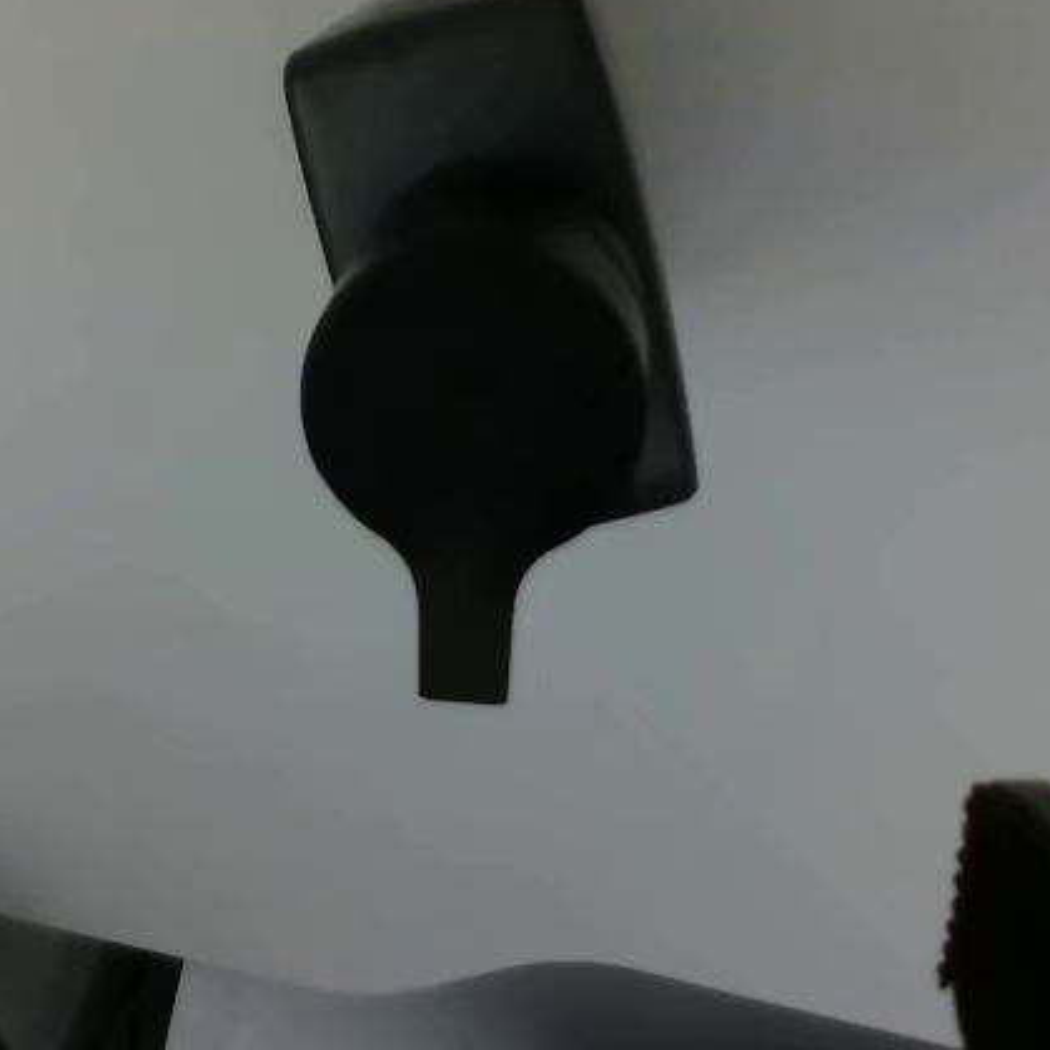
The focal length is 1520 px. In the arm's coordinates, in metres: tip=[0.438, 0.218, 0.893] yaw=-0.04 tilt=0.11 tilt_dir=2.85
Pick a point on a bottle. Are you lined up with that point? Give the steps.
Bottle: pixel (494, 362)
Where the gripper would land: (503, 675)
Offset right in the image ≈ 0.000 m
Offset up in the image ≈ 0.033 m
Image right, in the arm's axes = (cos(yaw), sin(yaw)) = (cos(-0.04), sin(-0.04)) = (0.999, -0.040)
Image up, in the arm's axes = (-sin(yaw), cos(yaw)) = (0.040, 0.999)
Move = offset right × image right + offset up × image up = 0.000 × (0.999, -0.040) + 0.033 × (0.040, 0.999) = (0.001, 0.033) m
Goal = tip + move = (0.438, 0.218) + (0.001, 0.033) = (0.439, 0.251) m
Distance to move = √(0.001² + 0.033²) = 0.033 m
Lined up (within 0.02 m)? 0.033 ≥ 0.02, so no
